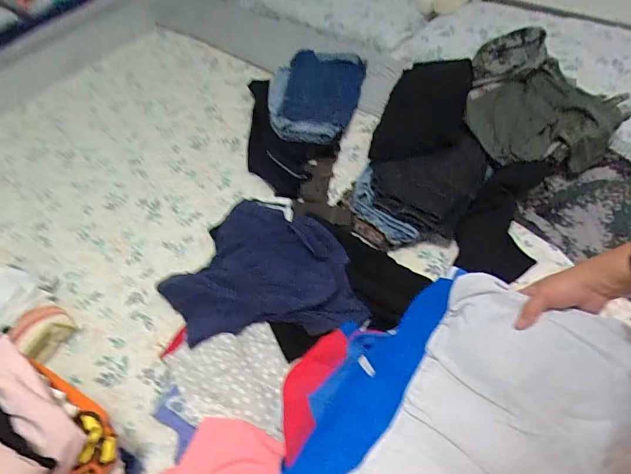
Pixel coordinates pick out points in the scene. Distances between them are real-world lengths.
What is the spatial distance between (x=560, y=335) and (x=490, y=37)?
38.80 inches

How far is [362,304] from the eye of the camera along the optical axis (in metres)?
0.773

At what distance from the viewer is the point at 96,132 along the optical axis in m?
1.218

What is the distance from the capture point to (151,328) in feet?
2.717

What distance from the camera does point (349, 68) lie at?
3.832 ft

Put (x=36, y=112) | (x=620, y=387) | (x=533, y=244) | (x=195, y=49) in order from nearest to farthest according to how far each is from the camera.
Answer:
(x=620, y=387)
(x=533, y=244)
(x=36, y=112)
(x=195, y=49)

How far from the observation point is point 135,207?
102.5cm

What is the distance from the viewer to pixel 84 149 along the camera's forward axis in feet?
3.865

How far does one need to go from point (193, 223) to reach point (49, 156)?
0.545 meters

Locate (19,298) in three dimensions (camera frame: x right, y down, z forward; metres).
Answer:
(-0.594, 0.123, 0.802)

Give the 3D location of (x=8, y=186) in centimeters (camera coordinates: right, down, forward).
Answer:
(-85.5, -14.0, 111.4)

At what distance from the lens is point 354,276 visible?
0.804 meters

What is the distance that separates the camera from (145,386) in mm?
765

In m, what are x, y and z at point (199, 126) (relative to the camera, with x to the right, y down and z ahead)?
(-0.347, -0.331, 1.195)

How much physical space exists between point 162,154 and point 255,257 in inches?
19.24

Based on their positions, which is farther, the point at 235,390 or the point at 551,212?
the point at 551,212

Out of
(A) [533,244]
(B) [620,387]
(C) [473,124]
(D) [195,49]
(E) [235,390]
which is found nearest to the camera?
(B) [620,387]

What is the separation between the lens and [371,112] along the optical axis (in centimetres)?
111.0

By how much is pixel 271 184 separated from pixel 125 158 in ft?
1.504

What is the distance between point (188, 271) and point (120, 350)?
0.207m

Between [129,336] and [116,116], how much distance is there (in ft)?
2.479

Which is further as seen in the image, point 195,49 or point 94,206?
point 195,49

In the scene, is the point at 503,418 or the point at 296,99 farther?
the point at 296,99
